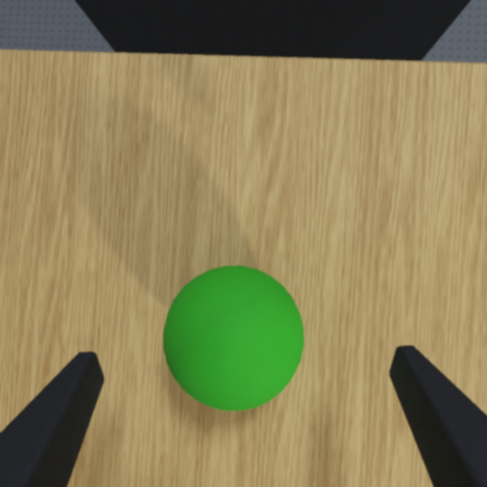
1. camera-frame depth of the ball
Approx. 13.8 centimetres
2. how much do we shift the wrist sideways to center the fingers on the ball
Left: 0.5 centimetres
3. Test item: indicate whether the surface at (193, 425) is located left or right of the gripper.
Left
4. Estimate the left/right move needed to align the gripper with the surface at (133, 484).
Left: 6.5 centimetres
